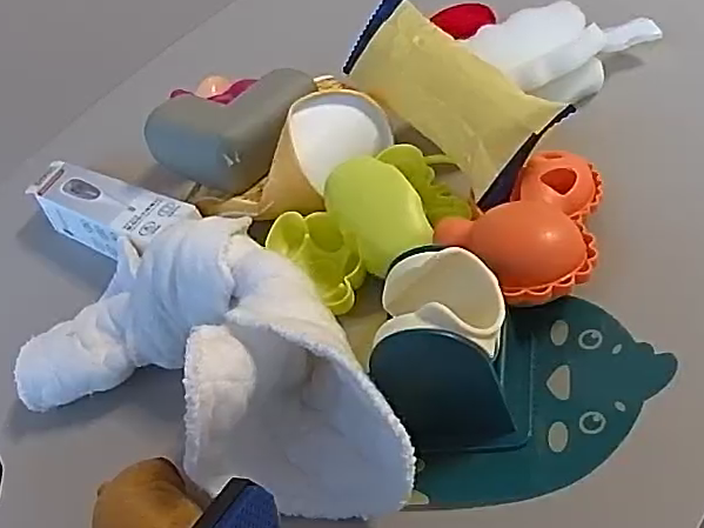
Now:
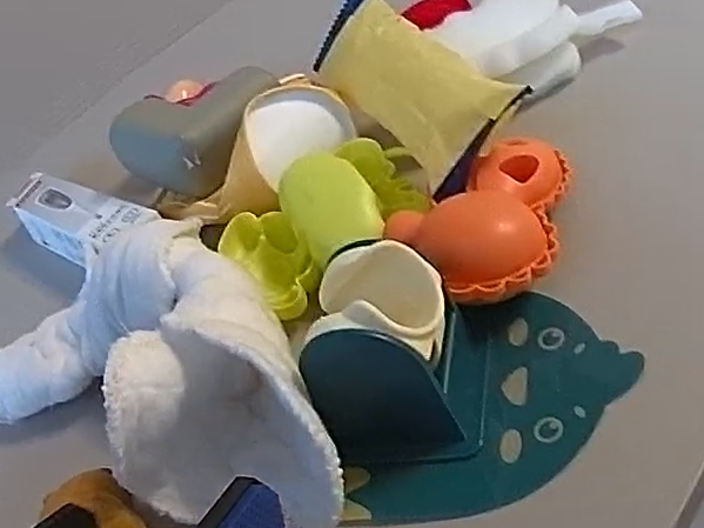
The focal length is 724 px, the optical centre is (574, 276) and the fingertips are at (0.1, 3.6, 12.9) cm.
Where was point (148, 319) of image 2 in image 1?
[210, 314]
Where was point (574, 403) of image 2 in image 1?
[614, 399]
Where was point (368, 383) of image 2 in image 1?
[436, 379]
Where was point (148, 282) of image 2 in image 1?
[208, 279]
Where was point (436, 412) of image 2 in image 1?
[494, 405]
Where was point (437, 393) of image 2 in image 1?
[497, 388]
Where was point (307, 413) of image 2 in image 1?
[383, 406]
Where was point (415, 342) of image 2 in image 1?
[482, 341]
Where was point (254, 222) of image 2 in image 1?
[299, 221]
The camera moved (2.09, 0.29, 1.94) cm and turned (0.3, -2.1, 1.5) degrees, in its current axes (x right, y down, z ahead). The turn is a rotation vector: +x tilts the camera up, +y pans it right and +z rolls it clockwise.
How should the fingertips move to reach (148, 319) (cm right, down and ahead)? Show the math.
Same point in image 1: (210, 314)
Lens distortion: too large to triangulate
Depth ≈ 19.4 cm
Right of the camera ≈ -13.1 cm
Down from the camera ≈ 1.3 cm
From the fingertips = (right, down, depth) - fingertips = (-13.1, 1.3, 19.4) - (0.1, 3.6, 12.9) = (-13.2, -2.3, 6.5) cm
Would closing now pinch that exact spot? no
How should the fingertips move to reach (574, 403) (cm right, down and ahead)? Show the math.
Same point in image 1: (614, 399)
Lens distortion: small
Corrected for the turn = (614, 399) rotated by (-0.3, 2.1, -1.5) degrees = (644, 402)
Shift in x = 644 - 574 = 70 px
Pixels from centre = 644 - 574 = 70 px
Depth = (focal length * move right - pixels from centre * move ahead) / shift = (724 * 2.09 - 70 * 1.94) / 70 = (1513.16 - 135.8) / 70 = 1377.36 / 70 = 19.7 cm
Right of the camera = (x - centre x) * depth / focal length = (574 - 574) * 19.7 / 724 = 0.0 cm
Down from the camera = (y - centre y) * depth / focal length = (403 - 276) * 19.7 / 724 = 3.5 cm
From the fingertips = (right, down, depth) - fingertips = (0.0, 3.5, 19.7) - (0.1, 3.6, 12.9) = (-0.1, -0.1, 6.8) cm
Would closing now pinch that exact spot? no
